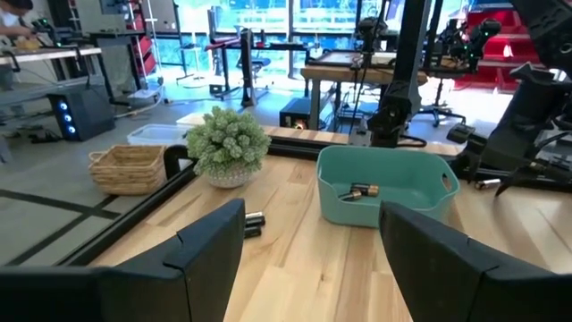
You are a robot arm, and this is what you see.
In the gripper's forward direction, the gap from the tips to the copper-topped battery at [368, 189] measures 38 centimeters.
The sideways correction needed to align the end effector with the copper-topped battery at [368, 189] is 13 centimeters to the right.
